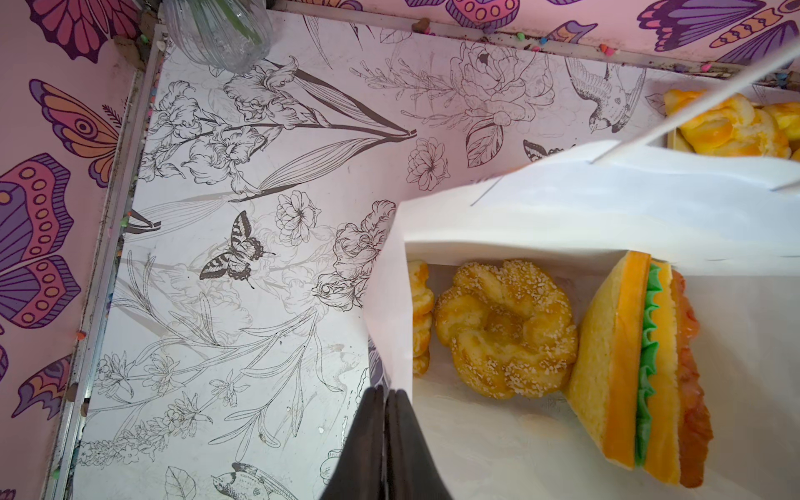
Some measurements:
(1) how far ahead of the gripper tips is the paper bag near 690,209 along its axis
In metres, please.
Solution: 0.068
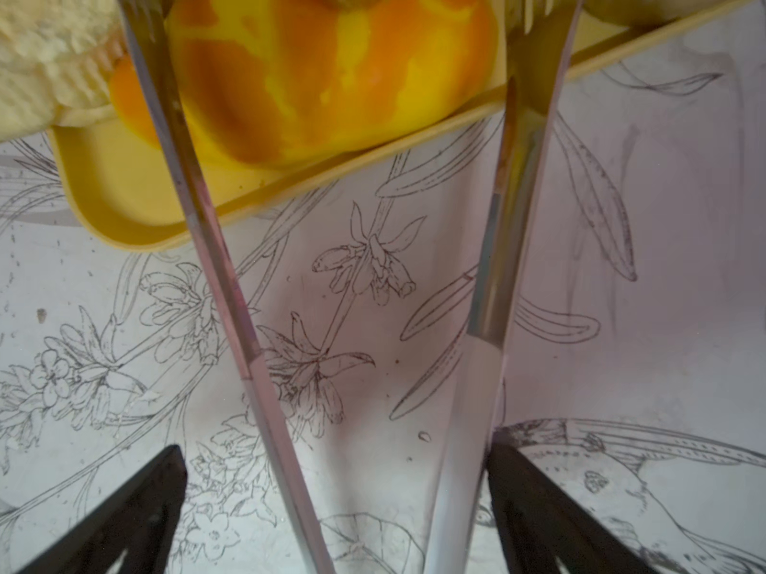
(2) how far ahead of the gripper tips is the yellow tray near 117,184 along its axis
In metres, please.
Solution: 0.073
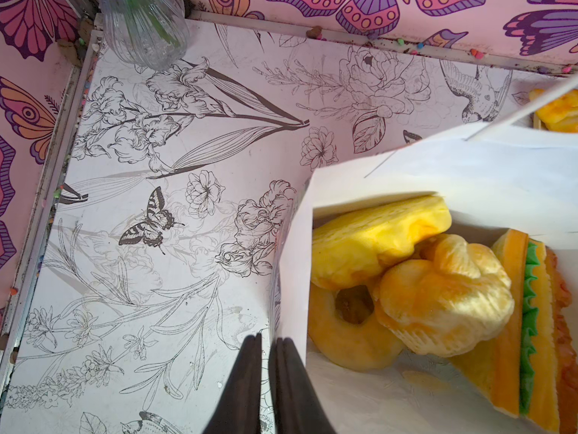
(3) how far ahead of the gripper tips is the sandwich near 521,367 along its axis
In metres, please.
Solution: 0.038
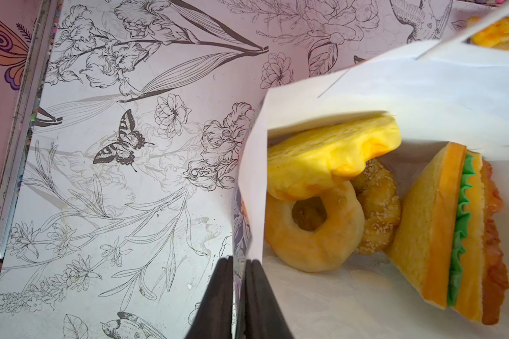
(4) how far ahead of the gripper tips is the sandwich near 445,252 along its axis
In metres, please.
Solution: 0.053
